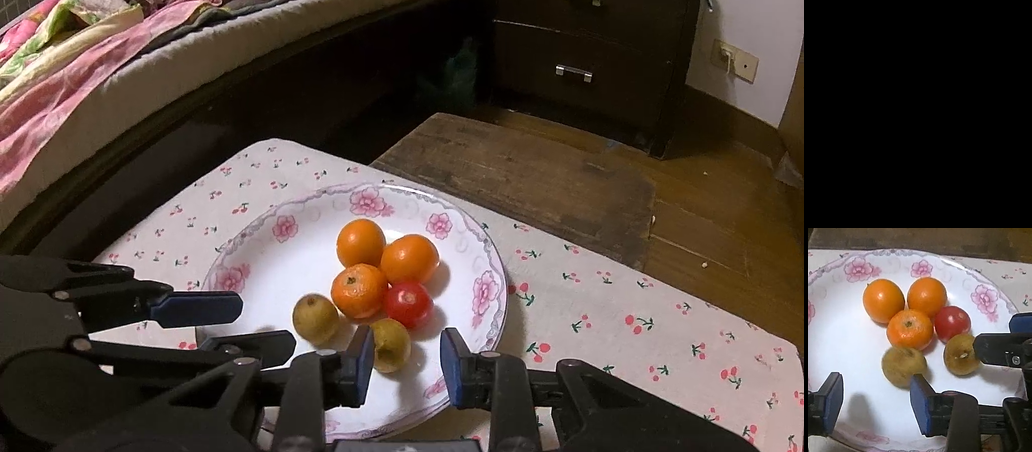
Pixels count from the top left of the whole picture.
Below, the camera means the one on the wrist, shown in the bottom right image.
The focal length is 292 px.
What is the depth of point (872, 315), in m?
0.23
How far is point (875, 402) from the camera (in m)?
0.19
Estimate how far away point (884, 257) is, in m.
0.26
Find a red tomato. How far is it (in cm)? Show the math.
Location: (952, 322)
Opposite edges: (934, 330), (967, 313)
Size in the image = √((967 − 934)² + (330 − 313)²) = 37 px
True size ≈ 2.7 cm
Depth = focal length × true size ÷ size in the image = 292 × 2.7 ÷ 37 = 21.3 cm
